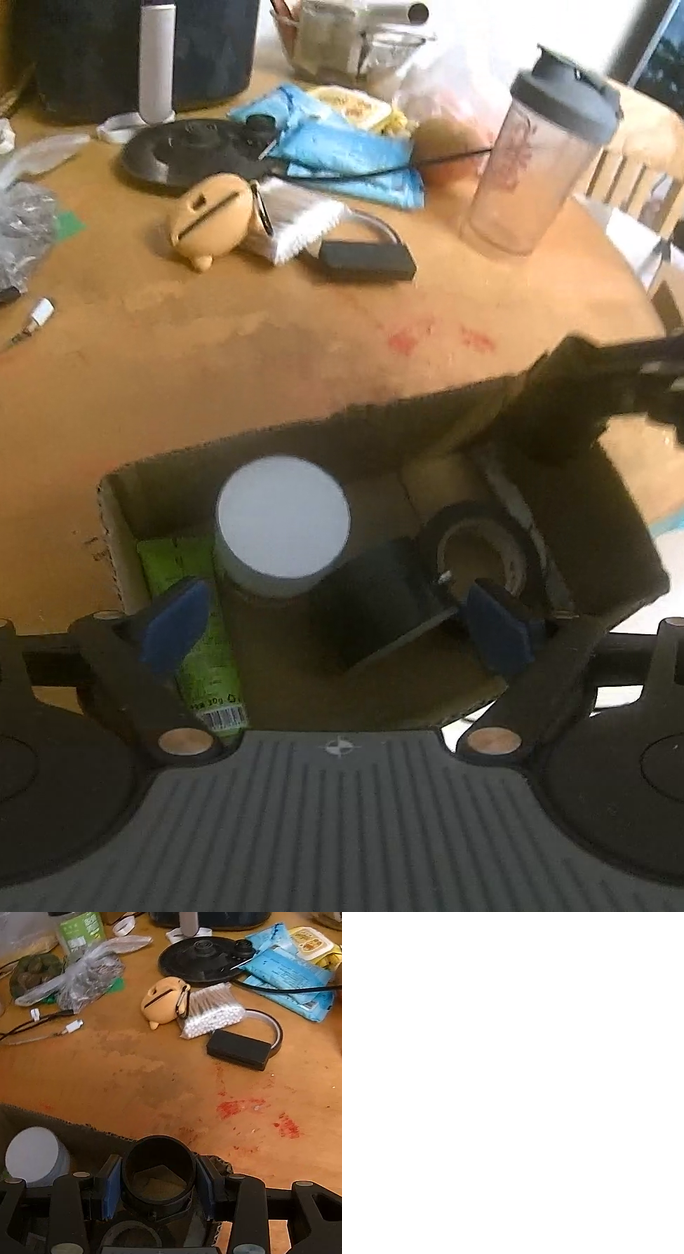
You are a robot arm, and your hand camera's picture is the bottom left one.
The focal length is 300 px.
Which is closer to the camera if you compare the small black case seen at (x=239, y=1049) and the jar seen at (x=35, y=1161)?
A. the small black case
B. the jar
B
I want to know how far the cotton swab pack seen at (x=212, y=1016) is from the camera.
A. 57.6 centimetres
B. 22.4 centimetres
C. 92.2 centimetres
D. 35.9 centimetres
D
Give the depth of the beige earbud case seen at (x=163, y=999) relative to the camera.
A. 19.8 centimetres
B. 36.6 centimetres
B
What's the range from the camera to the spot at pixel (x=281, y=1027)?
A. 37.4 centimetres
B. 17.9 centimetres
A
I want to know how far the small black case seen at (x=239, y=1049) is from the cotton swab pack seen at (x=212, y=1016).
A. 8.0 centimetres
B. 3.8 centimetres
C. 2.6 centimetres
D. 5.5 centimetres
D
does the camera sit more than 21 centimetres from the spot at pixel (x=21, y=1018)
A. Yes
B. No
A
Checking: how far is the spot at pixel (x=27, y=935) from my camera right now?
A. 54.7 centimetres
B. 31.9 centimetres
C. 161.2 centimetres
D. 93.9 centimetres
A
